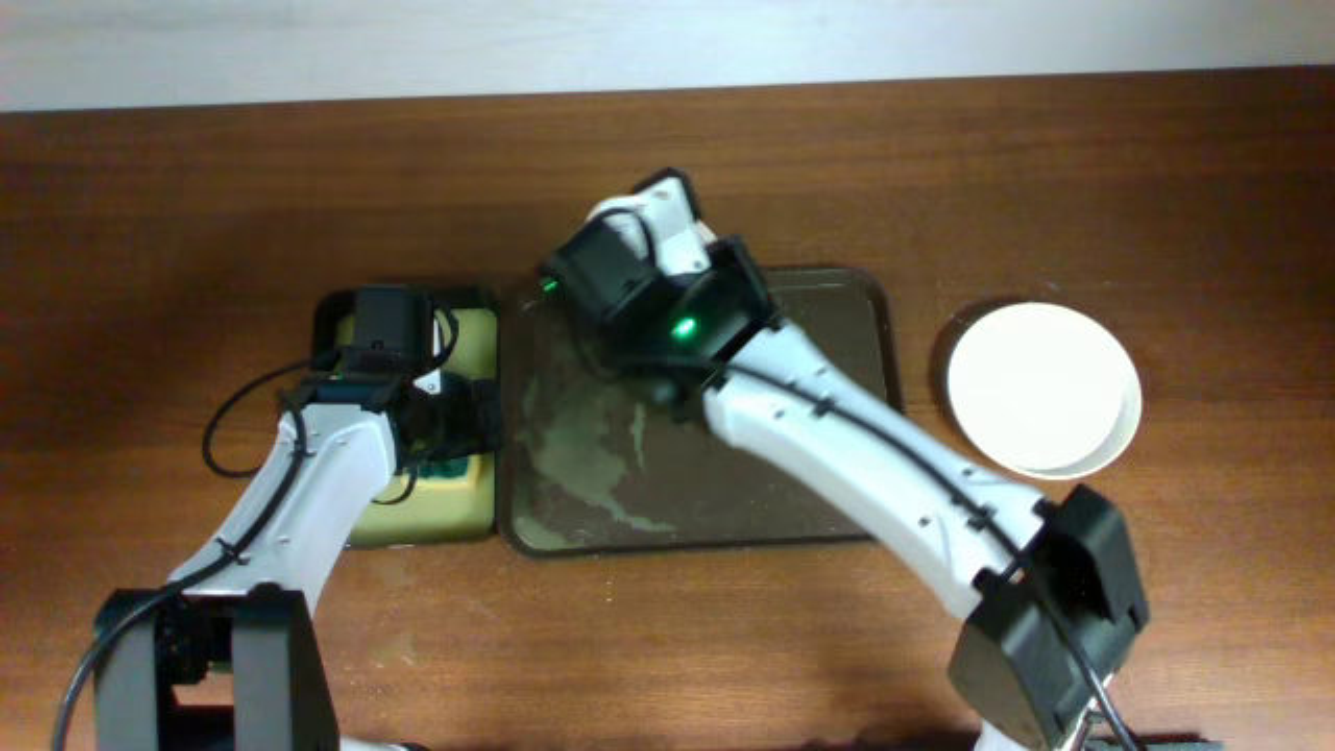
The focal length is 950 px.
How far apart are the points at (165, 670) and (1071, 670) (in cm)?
44.4
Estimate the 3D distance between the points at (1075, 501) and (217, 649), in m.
0.421
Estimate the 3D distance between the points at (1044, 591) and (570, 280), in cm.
32.5
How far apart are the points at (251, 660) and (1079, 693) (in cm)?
39.5
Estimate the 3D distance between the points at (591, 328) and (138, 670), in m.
0.309
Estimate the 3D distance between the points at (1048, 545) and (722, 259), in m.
0.296
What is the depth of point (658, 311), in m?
0.593
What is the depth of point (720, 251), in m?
0.676
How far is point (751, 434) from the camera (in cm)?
52.3
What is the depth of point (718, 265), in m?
0.682
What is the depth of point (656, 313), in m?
0.593
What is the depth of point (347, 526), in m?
0.561
